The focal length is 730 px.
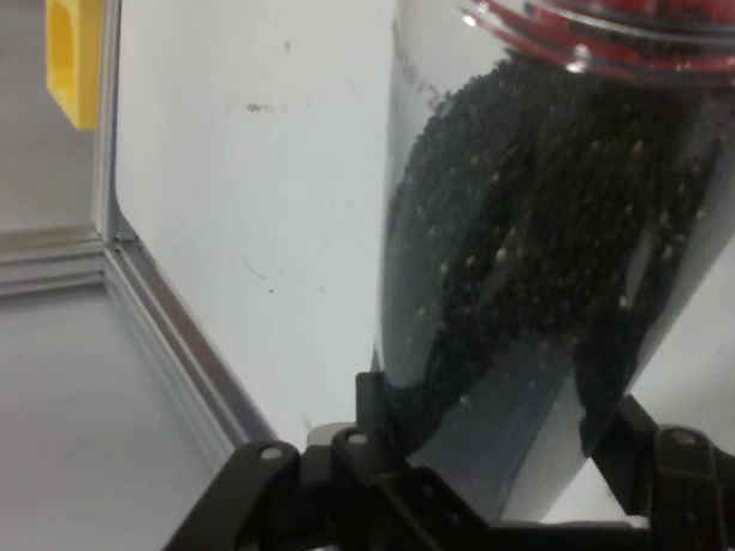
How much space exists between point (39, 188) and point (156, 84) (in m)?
0.54

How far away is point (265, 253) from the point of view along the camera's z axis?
0.52 metres

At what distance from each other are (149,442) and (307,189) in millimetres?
425

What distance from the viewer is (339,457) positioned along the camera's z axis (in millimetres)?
130

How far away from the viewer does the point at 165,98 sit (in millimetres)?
630

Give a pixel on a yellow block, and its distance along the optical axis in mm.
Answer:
(75, 49), 851 mm

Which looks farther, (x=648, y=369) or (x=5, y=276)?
(x=5, y=276)

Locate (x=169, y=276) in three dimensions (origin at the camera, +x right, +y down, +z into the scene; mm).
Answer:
(-186, 1, 683)

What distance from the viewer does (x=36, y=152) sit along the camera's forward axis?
116.7 centimetres

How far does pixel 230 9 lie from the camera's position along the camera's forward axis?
1.671ft

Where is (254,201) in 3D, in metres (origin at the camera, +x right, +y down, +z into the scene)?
(-0.081, -0.053, 0.520)

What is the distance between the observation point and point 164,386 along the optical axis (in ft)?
2.71

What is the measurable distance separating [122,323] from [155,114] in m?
0.35

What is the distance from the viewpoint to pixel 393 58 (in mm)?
365

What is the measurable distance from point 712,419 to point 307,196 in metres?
0.28

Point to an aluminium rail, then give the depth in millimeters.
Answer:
[171, 337], 845 millimeters

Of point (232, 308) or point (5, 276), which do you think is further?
point (5, 276)

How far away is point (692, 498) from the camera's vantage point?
0.11 meters

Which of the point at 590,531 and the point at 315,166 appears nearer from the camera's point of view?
the point at 590,531
